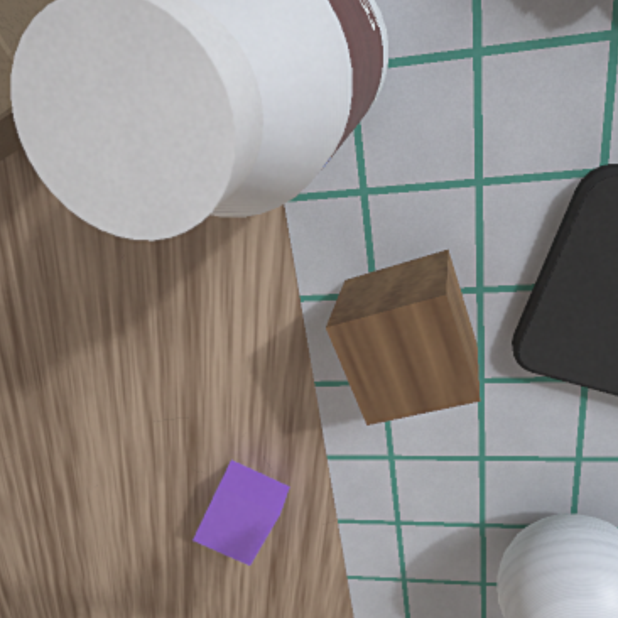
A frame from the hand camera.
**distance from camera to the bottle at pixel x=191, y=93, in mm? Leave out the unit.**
79

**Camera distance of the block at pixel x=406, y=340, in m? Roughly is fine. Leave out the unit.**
0.18

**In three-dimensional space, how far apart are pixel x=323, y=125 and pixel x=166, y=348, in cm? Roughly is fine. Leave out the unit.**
15

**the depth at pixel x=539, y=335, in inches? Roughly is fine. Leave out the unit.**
8

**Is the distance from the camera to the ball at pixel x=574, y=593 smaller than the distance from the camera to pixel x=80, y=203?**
No

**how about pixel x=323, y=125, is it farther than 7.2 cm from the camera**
Yes

